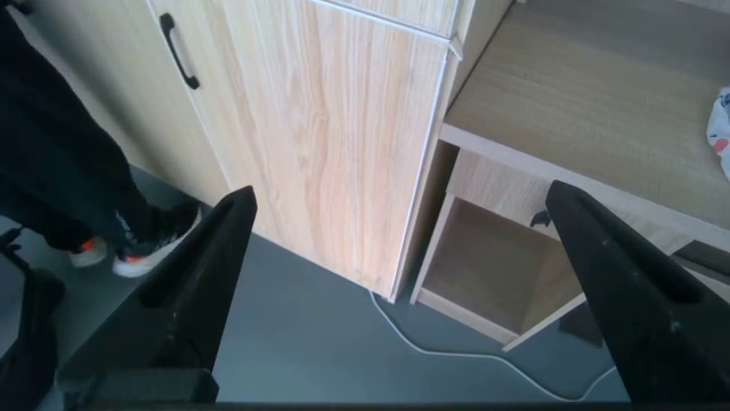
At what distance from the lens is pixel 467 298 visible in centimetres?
90.9

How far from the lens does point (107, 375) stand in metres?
0.064

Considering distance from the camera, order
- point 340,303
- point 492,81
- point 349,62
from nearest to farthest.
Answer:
point 349,62
point 492,81
point 340,303

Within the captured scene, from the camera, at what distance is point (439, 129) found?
1.488 ft

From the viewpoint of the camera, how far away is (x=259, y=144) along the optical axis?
25.17 inches

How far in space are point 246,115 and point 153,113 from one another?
0.286 m

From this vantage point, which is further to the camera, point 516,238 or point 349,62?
point 516,238

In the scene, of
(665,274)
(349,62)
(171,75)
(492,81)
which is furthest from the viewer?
(171,75)

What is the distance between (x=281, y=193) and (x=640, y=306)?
71.0 centimetres

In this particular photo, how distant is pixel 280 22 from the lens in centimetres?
42.1

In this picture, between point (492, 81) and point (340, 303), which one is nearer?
point (492, 81)

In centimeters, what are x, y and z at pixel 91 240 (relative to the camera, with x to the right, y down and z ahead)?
(-76.0, 6.3, 100.8)

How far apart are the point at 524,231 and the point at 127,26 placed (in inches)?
38.26

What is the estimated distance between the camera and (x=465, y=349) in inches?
38.33

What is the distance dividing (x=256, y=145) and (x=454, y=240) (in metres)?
0.577

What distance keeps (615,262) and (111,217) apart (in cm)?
99.3

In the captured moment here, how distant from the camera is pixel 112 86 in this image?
72.8 cm

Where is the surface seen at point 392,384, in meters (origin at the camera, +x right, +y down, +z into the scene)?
(0.060, 0.413, 0.922)

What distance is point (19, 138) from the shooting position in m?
0.645

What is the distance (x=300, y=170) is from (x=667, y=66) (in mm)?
569

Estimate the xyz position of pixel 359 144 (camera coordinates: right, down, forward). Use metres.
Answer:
(-0.012, -0.102, 0.526)

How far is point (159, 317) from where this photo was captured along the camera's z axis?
0.252 feet

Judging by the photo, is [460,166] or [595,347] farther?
[595,347]
